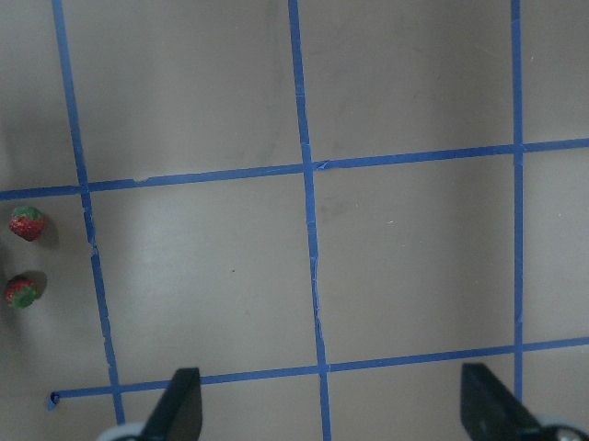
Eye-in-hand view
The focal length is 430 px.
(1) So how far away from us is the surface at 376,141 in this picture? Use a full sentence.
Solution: Seen from the camera, the surface at 376,141 lies at a depth of 46.6 cm.
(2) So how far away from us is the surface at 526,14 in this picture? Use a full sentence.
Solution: Seen from the camera, the surface at 526,14 lies at a depth of 44.9 cm.
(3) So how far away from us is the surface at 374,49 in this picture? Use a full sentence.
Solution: Seen from the camera, the surface at 374,49 lies at a depth of 45.0 cm.
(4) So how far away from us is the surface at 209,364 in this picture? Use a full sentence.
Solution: Seen from the camera, the surface at 209,364 lies at a depth of 50.3 cm.
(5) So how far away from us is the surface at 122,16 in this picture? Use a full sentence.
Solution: Seen from the camera, the surface at 122,16 lies at a depth of 43.4 cm.
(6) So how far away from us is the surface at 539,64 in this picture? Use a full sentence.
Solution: Seen from the camera, the surface at 539,64 lies at a depth of 45.9 cm.
